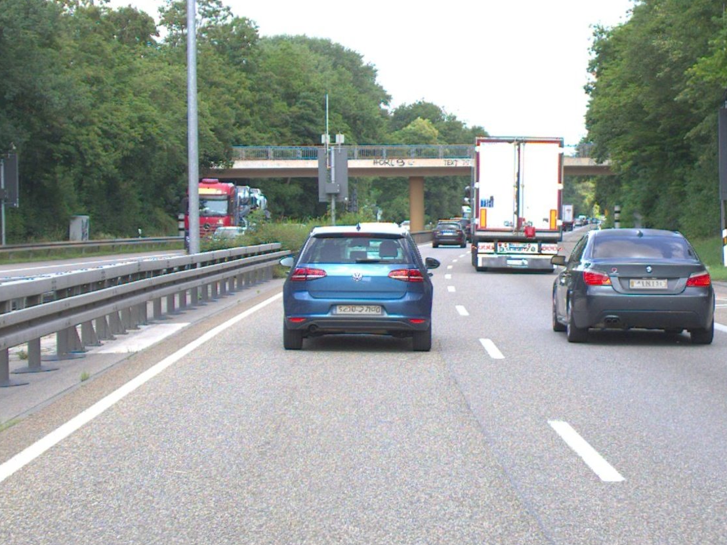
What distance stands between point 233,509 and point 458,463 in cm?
266

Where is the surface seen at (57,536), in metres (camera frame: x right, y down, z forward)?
(-1.47, 1.26, 10.83)

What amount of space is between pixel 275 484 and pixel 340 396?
644 cm

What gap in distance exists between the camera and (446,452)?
1483cm

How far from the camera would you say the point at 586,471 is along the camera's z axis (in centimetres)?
1383

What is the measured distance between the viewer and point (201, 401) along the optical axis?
18.6 meters

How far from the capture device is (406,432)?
53.3 ft

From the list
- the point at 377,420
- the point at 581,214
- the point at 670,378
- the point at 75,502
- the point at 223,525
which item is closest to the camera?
the point at 223,525

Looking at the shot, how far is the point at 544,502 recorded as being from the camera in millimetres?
12375

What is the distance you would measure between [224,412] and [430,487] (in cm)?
517

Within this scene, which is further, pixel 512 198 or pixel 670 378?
pixel 512 198

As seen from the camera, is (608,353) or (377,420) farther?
(608,353)

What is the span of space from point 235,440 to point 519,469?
239 centimetres

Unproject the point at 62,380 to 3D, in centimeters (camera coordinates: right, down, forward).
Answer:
(-285, 102, 2135)

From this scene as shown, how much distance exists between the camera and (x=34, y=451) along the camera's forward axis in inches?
577

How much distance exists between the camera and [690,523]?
11.5 meters

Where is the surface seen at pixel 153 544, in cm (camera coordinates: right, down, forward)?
(-98, 127, 1057)

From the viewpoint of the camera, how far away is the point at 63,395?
63.3 ft

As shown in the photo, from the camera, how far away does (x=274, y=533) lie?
36.1 ft

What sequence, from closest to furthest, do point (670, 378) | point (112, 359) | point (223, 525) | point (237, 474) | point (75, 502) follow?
point (223, 525) < point (75, 502) < point (237, 474) < point (670, 378) < point (112, 359)

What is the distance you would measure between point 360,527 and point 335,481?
199 centimetres

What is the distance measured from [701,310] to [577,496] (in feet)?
46.9

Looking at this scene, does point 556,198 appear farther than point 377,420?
Yes
